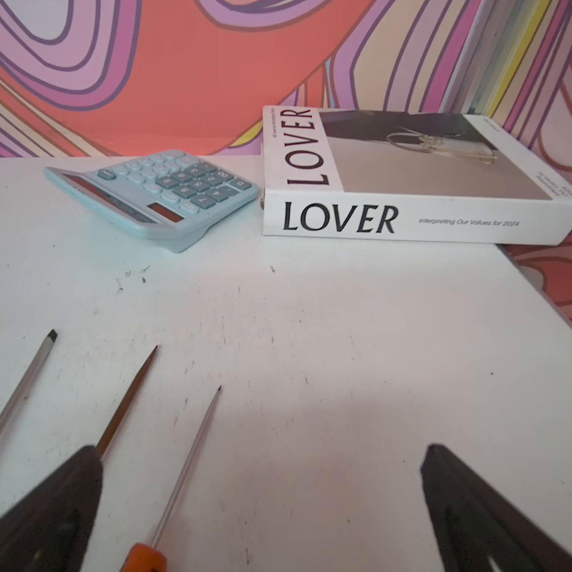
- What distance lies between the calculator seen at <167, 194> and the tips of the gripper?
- 236 millimeters.
